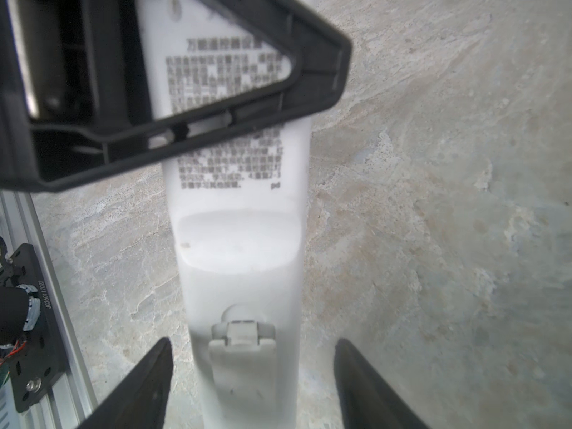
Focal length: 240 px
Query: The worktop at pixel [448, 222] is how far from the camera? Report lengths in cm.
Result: It's 20.2 cm away.
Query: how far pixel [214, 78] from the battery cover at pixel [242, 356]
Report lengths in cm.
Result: Just about 9.0 cm.
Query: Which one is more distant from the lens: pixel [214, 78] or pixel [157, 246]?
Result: My answer is pixel [157, 246].
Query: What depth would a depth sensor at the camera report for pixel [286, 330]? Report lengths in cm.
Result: Somewhere near 9.4 cm.
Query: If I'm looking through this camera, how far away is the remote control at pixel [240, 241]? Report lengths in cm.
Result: I'd estimate 8.1 cm.
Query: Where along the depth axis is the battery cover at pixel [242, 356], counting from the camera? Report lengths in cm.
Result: It's 9.0 cm away.
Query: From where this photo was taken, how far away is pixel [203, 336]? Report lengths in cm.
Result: The depth is 9.1 cm.
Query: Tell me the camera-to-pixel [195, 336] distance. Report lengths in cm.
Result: I'd say 9.2 cm.
